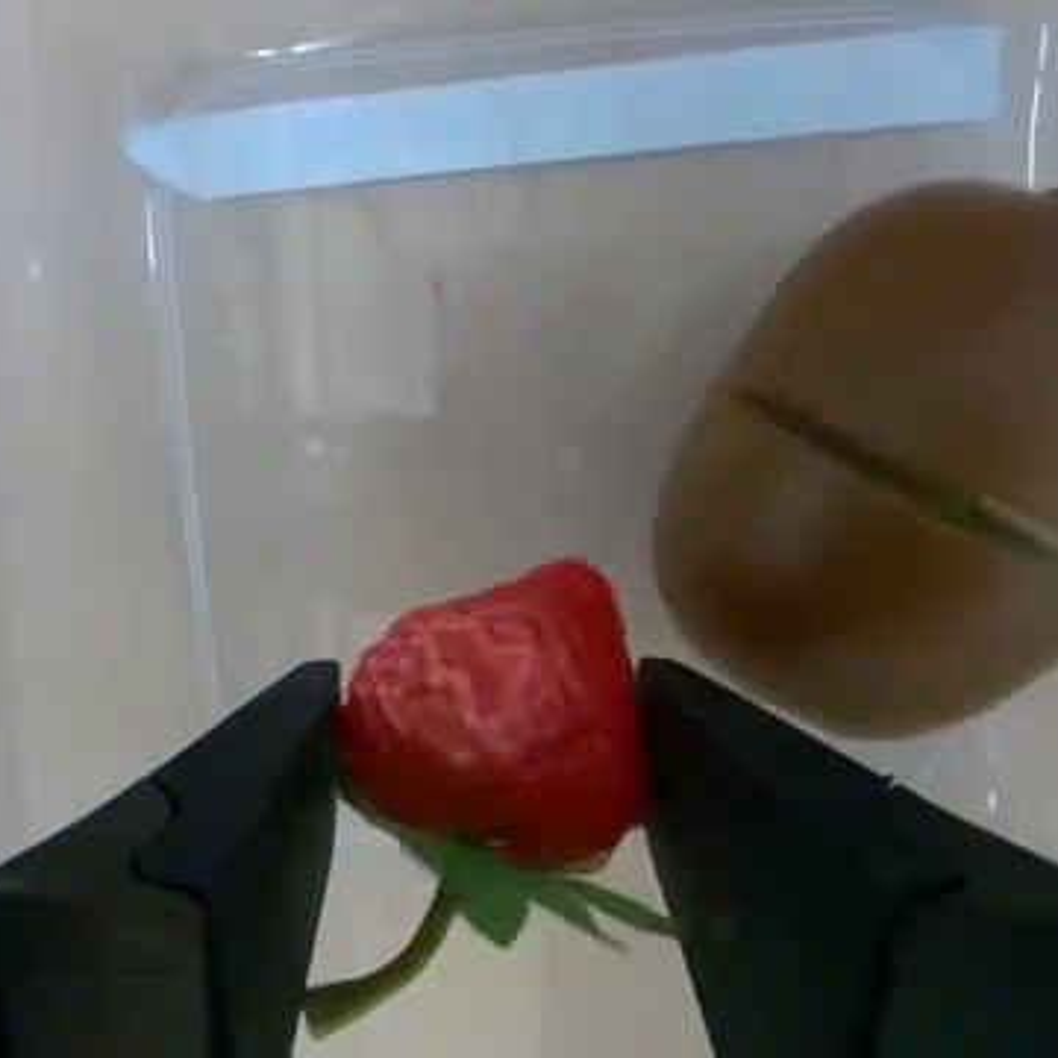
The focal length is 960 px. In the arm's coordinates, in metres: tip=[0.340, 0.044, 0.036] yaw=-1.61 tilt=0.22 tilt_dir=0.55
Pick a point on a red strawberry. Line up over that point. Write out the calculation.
Red strawberry: at (495, 715)
Spot straight below the gripper: (496, 704)
Gap right in the picture ≈ 0.000 m
Gap up in the picture ≈ 0.005 m
Picture right, in the arm's axes = (cos(yaw), sin(yaw)) = (cos(-1.61), sin(-1.61)) = (-0.039, -0.999)
Picture up, in the arm's axes = (-sin(yaw), cos(yaw)) = (0.999, -0.039)
Move = gap right × picture right + gap up × picture up = 0.000 × (-0.039, -0.999) + 0.005 × (0.999, -0.039) = (0.005, 0.000) m
New position = tip + move = (0.340, 0.044) + (0.005, 0.000) = (0.345, 0.044) m
Distance to move = √(0.005² + 0.000²) = 0.005 m
Lined up before moving (within 0.02 m)? 0.005 < 0.02, so yes
